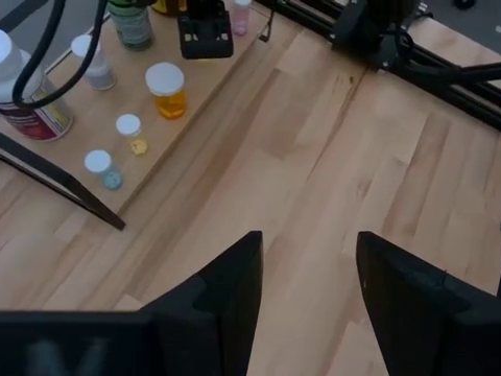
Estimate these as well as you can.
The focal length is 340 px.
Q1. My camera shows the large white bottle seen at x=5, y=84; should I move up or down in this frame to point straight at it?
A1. It has to go up to point at the large white bottle seen at x=5, y=84.

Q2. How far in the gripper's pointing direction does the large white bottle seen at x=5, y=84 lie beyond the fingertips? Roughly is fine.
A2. That'd be 10 inches.

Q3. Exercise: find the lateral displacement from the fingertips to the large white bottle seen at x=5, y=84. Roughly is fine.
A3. Should be 11 inches left.

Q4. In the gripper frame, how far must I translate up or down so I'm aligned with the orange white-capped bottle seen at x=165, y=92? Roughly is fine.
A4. Approximately 1 inch up.

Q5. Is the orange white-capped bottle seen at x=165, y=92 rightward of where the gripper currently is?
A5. No

